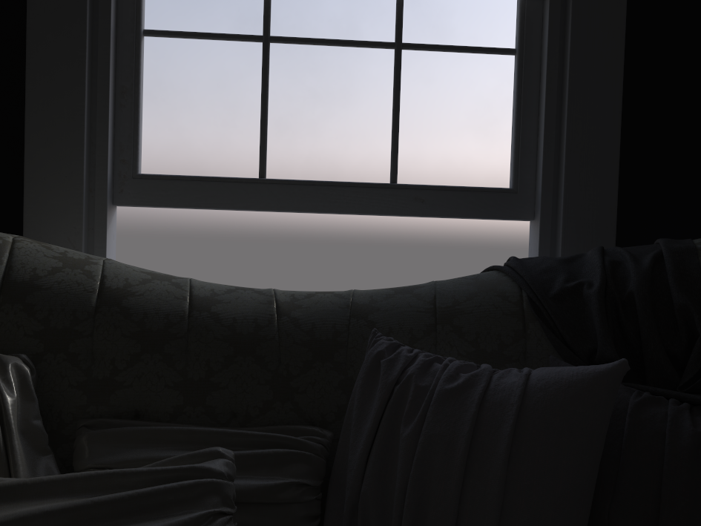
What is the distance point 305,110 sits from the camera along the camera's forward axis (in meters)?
2.14

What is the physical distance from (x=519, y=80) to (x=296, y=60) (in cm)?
73

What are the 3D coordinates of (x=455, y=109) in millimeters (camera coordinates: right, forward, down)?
(344, 2167, -505)

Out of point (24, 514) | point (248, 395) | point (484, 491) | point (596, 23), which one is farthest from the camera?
point (596, 23)

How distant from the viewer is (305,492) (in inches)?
51.6

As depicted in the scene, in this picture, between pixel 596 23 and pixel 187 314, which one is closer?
pixel 187 314

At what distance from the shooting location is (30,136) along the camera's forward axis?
6.51 ft

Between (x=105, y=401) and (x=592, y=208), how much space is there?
1.53 meters

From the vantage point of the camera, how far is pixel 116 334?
4.84 ft

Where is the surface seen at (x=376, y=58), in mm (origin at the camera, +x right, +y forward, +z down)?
(85, 2148, -664)

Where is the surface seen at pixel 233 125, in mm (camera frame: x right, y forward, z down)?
(-378, 2129, -443)

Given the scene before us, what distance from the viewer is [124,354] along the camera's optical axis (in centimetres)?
146

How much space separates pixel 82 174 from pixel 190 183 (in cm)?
32

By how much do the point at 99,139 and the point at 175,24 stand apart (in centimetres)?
44

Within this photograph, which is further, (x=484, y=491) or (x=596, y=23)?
(x=596, y=23)

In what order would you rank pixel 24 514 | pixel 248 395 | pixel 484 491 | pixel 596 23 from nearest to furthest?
1. pixel 24 514
2. pixel 484 491
3. pixel 248 395
4. pixel 596 23

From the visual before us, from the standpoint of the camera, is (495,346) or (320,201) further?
(320,201)

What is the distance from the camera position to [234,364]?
1490 millimetres

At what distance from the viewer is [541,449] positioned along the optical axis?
1.14 m

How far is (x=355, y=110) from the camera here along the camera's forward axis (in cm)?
215

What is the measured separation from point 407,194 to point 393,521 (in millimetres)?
1186

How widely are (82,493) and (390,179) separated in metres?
1.37

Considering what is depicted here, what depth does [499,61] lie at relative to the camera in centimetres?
217
